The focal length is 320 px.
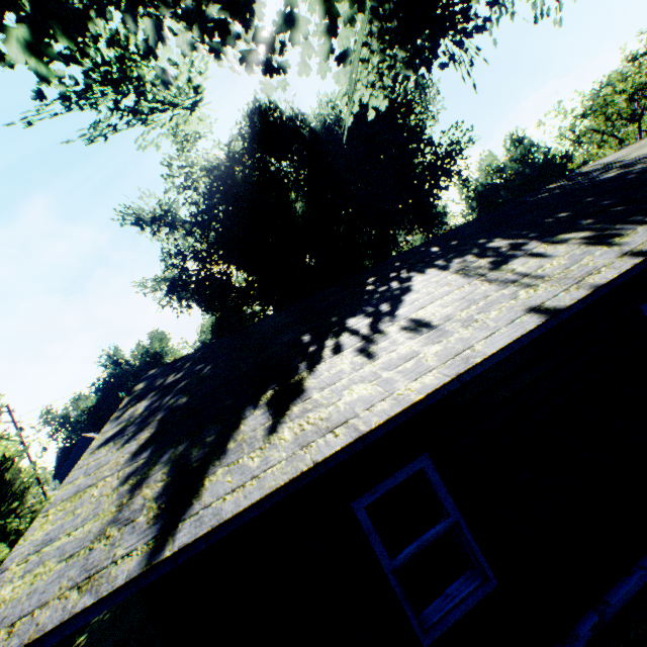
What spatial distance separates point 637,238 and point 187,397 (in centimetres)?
606

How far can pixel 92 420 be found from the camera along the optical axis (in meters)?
64.6

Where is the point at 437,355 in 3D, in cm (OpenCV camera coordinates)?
(104, 29, 296)

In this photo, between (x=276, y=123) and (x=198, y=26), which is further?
(x=276, y=123)

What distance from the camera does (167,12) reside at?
4.14 metres

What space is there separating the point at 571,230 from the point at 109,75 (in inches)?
427

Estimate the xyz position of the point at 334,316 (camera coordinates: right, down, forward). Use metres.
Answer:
(0.19, -0.12, 5.87)

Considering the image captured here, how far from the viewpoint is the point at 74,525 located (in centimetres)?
271

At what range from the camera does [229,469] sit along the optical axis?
8.40 ft

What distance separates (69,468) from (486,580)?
66803 millimetres

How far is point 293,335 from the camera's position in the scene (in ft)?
19.0

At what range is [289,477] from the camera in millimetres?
2182

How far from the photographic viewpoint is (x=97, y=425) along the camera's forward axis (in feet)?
220

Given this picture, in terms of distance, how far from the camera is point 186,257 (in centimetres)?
2491

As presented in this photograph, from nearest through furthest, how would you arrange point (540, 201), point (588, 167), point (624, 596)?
point (624, 596) → point (540, 201) → point (588, 167)

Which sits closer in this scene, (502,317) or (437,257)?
(502,317)

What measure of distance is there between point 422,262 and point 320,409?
5494mm

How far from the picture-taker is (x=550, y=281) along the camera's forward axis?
3.50 m

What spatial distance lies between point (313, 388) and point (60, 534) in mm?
2425

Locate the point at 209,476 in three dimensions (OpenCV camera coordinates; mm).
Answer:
(-908, 1222, 2582)

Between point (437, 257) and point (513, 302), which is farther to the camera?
point (437, 257)

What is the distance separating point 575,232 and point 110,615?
53.8 ft

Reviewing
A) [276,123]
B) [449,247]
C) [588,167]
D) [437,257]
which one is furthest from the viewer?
[276,123]
